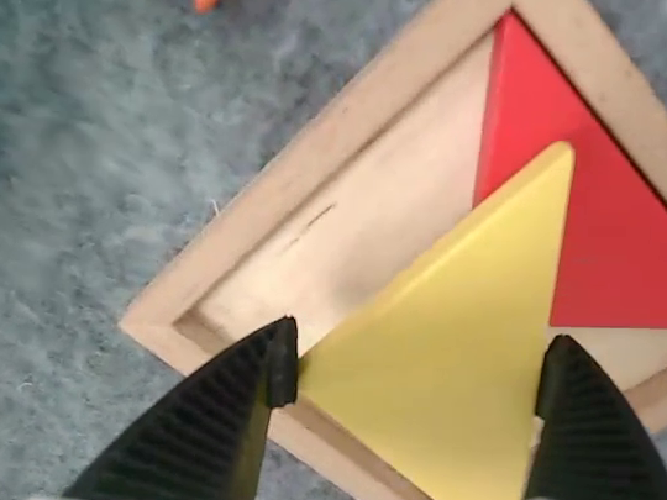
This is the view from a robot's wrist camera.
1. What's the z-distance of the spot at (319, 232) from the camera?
It's 13.2 cm away.
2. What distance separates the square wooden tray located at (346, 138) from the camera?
The depth is 11.6 cm.
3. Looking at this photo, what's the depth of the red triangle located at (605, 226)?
It's roughly 12.0 cm from the lens.
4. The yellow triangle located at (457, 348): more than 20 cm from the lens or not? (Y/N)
N.
